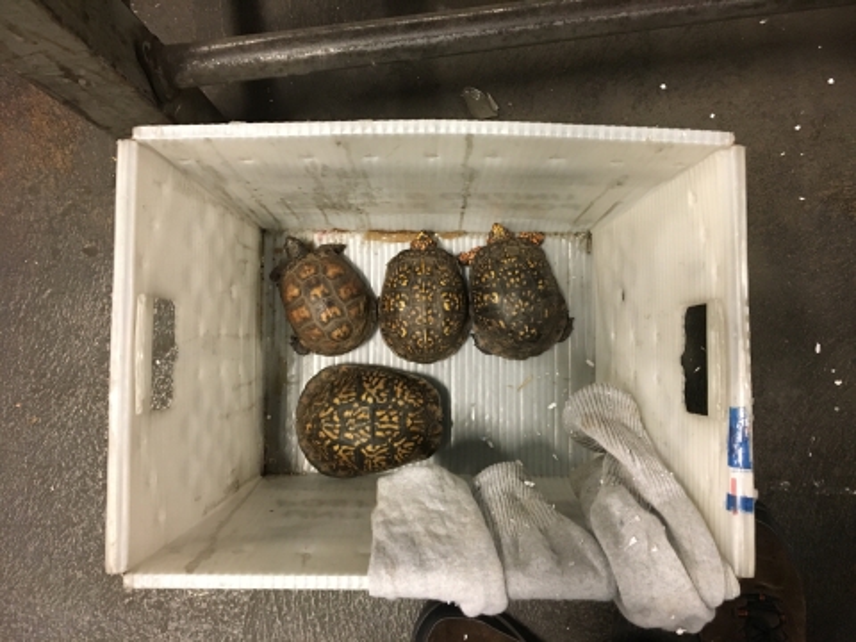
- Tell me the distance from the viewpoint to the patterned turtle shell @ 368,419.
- The patterned turtle shell @ 368,419 is at a depth of 66.1cm.
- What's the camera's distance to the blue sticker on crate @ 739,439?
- The range from the camera to the blue sticker on crate @ 739,439 is 47.3cm.
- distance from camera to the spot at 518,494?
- The depth of the spot at 518,494 is 55.7cm.
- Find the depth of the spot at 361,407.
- The z-distance from the camera to the spot at 361,407 is 66.4cm.
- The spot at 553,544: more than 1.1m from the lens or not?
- no
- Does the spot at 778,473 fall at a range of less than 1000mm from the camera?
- yes
